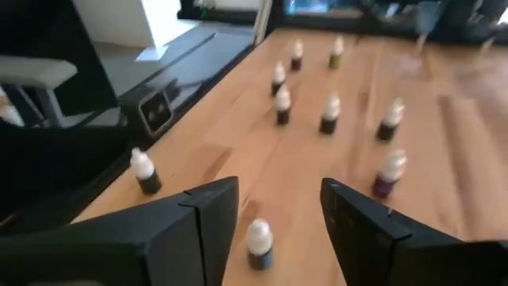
Robot self-check: advance 9 cm in gripper direction; still short of the white cap seen at (259,237)? True or false? False
Looking down from my wrist, is the white-capped bottle seen at (141,164) off to my left? True or false? True
With depth held fixed, what translation aligns the gripper with the white cap seen at (259,237)? Left 1.0 cm and down 6.2 cm
What forward advance puts the fingertips level with the white-capped bottle seen at (141,164)? 10.9 cm
